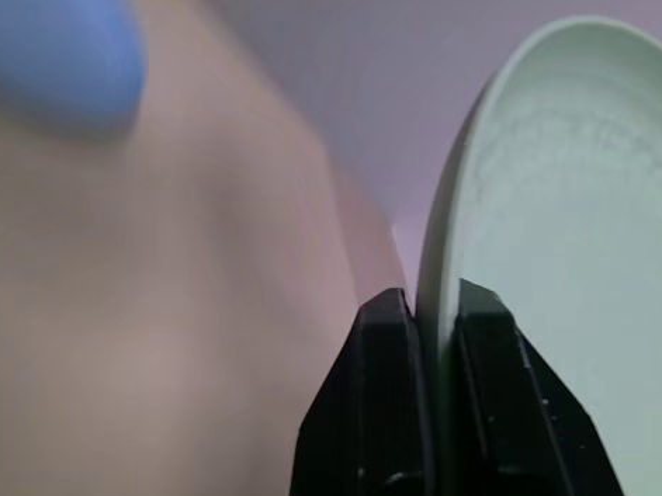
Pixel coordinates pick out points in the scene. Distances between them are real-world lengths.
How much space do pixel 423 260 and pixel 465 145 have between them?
0.02 meters

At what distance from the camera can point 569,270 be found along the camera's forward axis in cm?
14.3

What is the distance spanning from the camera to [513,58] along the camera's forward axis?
117 millimetres

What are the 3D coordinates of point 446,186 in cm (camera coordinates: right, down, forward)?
(1.9, -1.0, 9.0)

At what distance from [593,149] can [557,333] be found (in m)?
0.06

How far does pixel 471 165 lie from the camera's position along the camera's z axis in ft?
0.29

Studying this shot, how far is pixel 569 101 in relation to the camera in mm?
147

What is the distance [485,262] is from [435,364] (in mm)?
56

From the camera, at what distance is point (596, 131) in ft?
0.51

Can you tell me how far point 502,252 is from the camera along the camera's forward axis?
0.13m

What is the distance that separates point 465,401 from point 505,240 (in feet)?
0.24

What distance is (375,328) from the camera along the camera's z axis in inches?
2.92

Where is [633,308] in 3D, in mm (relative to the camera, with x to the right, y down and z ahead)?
(89, 18, 156)

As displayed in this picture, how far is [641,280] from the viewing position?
16.1 centimetres

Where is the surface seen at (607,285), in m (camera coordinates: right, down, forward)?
(0.078, 0.011, 0.151)

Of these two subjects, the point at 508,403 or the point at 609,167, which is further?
the point at 609,167

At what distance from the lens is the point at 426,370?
7.4 centimetres

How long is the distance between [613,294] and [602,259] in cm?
1.1
